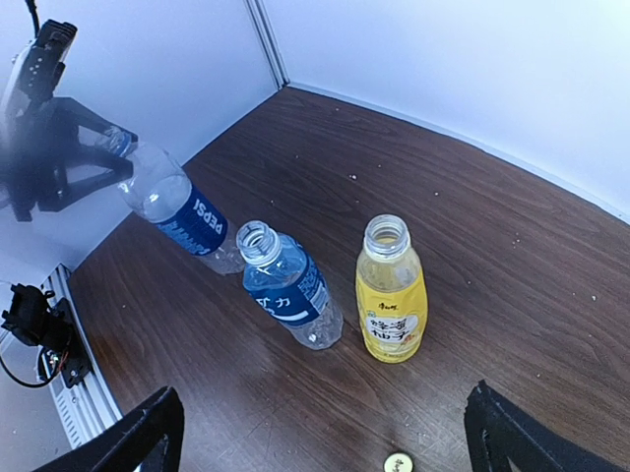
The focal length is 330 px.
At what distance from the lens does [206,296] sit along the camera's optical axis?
1.548 ft

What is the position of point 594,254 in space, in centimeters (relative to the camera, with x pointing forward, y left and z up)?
(36.3, -38.9, -2.9)

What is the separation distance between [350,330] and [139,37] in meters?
0.66

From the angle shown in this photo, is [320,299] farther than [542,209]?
No

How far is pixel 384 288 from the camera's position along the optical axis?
0.752ft

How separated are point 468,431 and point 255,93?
2.831 feet

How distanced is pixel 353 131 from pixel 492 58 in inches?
11.55

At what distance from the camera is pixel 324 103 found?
69.9cm

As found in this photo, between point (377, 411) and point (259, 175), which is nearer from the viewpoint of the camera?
point (377, 411)

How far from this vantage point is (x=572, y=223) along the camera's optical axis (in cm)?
39.9

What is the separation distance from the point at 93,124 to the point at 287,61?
659 millimetres

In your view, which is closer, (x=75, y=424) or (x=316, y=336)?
(x=316, y=336)

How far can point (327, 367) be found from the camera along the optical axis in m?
0.38

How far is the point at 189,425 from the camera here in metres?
0.36

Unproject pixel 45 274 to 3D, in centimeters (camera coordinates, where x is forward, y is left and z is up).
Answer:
(58.5, 62.9, -9.4)

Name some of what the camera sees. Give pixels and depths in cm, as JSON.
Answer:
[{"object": "taller bottle", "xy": [176, 211], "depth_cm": 27.2}]

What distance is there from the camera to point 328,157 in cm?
58.7

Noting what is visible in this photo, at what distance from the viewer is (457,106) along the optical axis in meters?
0.52
